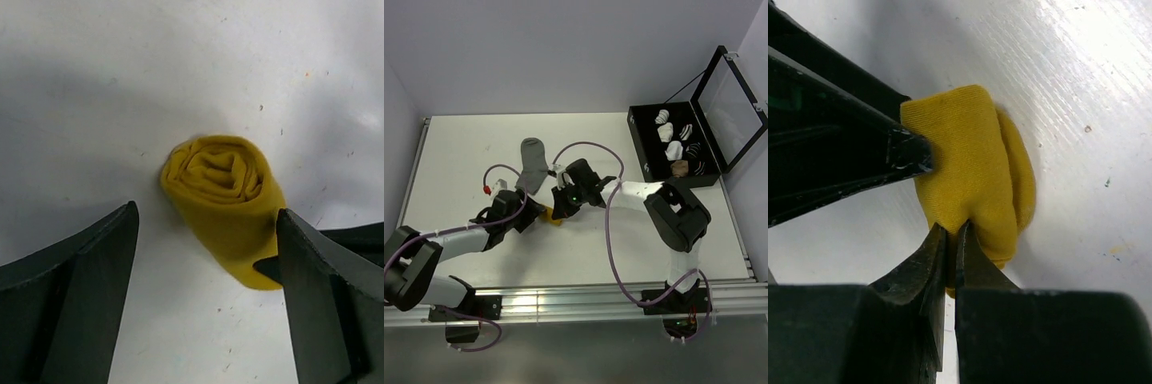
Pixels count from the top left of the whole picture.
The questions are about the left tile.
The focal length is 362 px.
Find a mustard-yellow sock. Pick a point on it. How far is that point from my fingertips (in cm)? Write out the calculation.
Where the fingertips would meet: at (207, 214), depth ≈ 14.9 cm
Mustard-yellow sock: at (225, 195), depth ≈ 15.9 cm
Ahead = object depth - fingertip depth = 15.9 - 14.9 = 1.0 cm
Right of the fingertips ≈ 0.8 cm
Down from the fingertips ≈ -0.7 cm
Total distance = √(ahead² + right² + down²) = √(1.0² + 0.8² + (-0.7)²) = 1.5 cm
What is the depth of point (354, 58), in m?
0.25
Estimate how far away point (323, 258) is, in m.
0.09
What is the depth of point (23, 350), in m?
0.07
